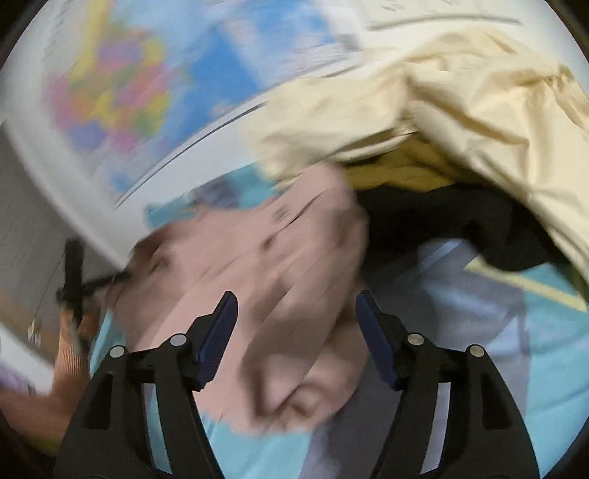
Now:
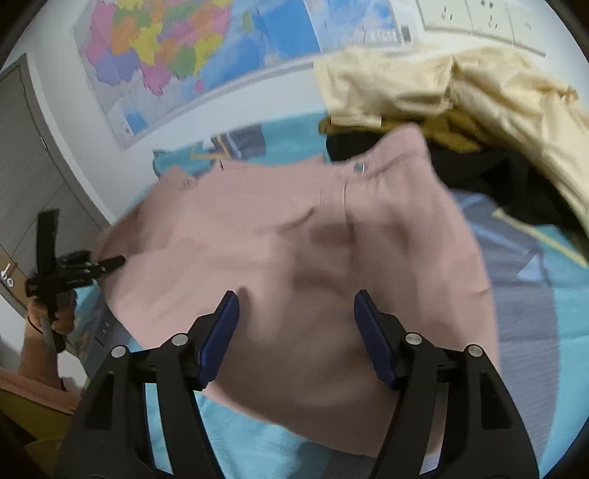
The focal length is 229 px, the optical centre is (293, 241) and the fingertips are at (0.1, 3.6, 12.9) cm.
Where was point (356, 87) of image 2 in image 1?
[291, 147]
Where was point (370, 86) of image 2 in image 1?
[304, 143]
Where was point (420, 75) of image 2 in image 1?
[366, 104]
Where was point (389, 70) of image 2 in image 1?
[329, 108]
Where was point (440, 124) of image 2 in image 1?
[398, 161]
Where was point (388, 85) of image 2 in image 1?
[324, 137]
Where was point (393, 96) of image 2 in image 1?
[332, 150]
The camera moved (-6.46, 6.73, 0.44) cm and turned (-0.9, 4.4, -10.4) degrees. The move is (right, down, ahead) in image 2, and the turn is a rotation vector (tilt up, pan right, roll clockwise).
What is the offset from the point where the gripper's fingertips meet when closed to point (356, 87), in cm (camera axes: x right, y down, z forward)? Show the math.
Same point in image 1: (291, 147)
Lens distortion: too large to triangulate
Estimated depth ≈ 18.7 cm
Right of the camera ≈ 6.4 cm
Down from the camera ≈ -15.7 cm
From the fingertips = (right, down, depth) − fingertips = (6.4, -15.7, 18.7) − (0.1, 3.6, 12.9) = (6.3, -19.3, 5.8) cm
Is that point where the fingertips would close? no
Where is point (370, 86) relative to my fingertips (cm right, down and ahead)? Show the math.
Same point in image 1: (304, 143)
Lens distortion: too large to triangulate
Estimated depth ≈ 18.0 cm
Right of the camera ≈ 7.6 cm
Down from the camera ≈ -15.5 cm
From the fingertips = (right, down, depth) − fingertips = (7.6, -15.5, 18.0) − (0.1, 3.6, 12.9) = (7.5, -19.1, 5.1) cm
Is that point where the fingertips would close? no
